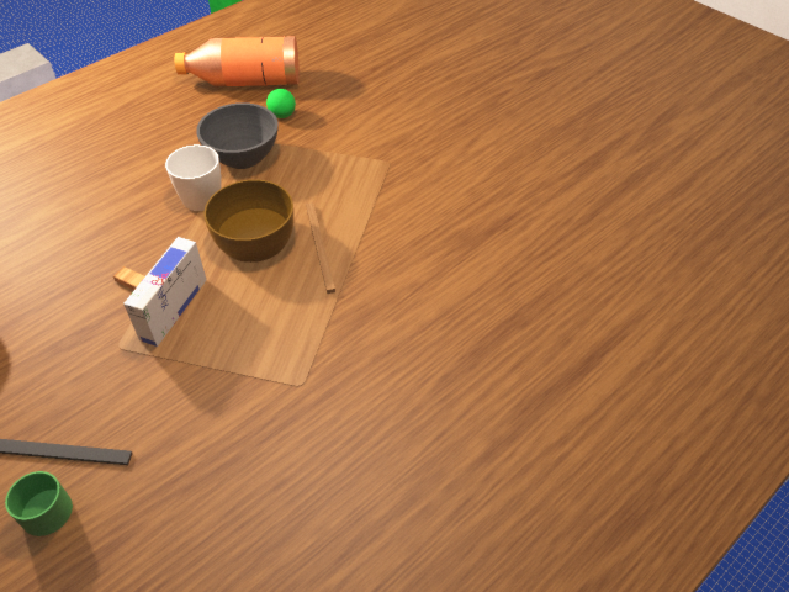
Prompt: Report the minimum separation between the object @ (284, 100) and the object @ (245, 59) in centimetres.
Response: 3 centimetres.

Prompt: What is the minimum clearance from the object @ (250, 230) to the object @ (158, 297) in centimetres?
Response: 3 centimetres.

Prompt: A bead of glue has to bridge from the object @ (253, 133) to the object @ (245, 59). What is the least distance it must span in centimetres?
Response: 9 centimetres.

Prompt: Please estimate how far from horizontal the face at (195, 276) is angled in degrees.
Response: 90°.

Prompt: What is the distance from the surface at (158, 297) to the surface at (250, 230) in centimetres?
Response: 16 centimetres.

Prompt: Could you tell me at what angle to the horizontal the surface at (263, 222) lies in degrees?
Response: 0°.

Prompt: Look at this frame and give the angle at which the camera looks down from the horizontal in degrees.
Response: 49°.

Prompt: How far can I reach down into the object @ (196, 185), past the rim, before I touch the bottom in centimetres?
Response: 6 centimetres.

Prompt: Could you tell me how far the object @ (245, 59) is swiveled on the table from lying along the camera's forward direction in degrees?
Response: 88°.

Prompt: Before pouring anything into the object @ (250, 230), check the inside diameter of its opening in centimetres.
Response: 10 centimetres.

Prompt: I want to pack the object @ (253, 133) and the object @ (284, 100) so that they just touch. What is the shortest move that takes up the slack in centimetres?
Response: 4 centimetres.

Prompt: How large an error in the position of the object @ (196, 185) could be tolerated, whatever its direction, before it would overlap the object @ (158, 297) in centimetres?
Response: 10 centimetres.

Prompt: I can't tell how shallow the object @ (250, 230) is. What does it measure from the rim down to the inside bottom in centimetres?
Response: 4 centimetres.

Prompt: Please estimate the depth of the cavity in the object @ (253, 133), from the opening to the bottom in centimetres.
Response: 4 centimetres.

